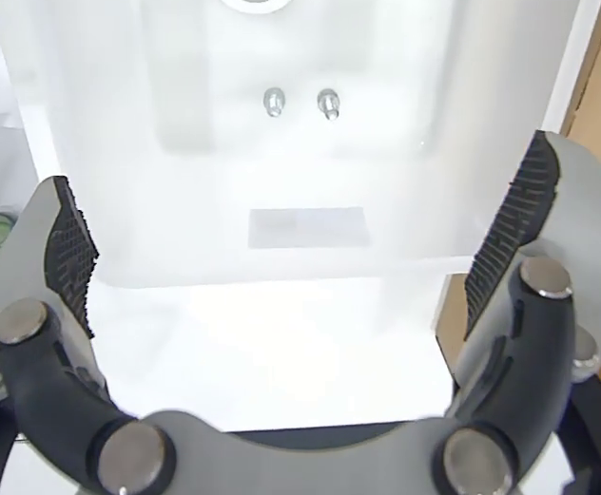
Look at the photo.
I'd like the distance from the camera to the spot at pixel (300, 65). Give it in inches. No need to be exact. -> Looks like 10 in.
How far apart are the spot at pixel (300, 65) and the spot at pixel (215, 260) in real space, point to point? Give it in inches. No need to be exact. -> That's roughly 6 in.
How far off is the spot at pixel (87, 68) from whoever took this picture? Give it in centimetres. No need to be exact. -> That's 23 cm.
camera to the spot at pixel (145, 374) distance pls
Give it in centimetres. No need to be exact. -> Close to 42 cm.
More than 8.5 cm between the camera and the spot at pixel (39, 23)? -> Yes
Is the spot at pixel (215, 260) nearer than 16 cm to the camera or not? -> No
